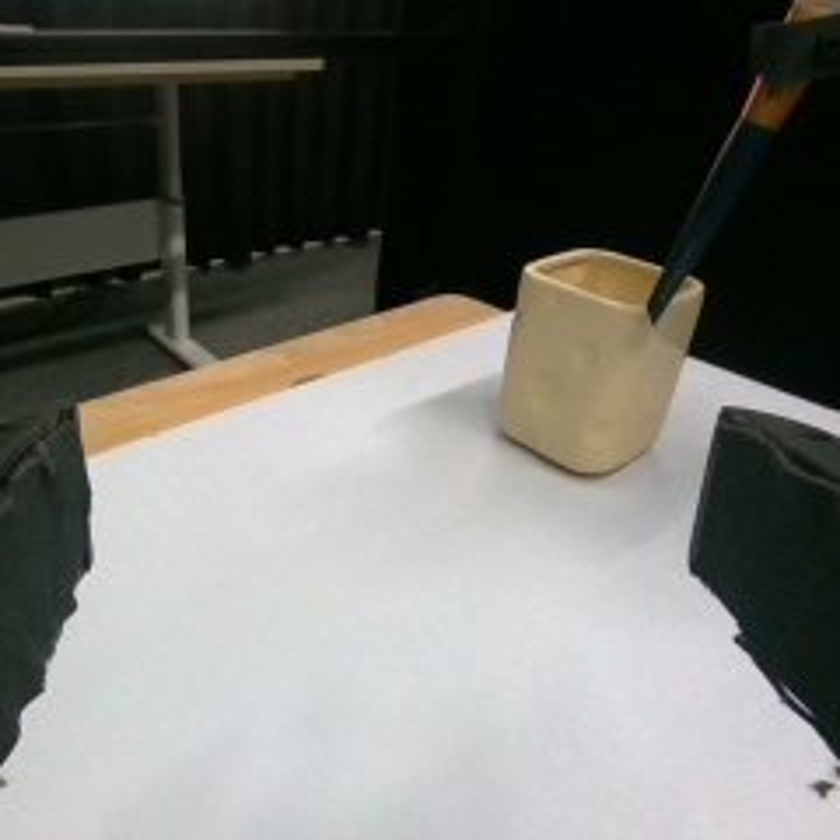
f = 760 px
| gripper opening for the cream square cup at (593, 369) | 99 millimetres |
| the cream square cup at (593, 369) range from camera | 417 millimetres |
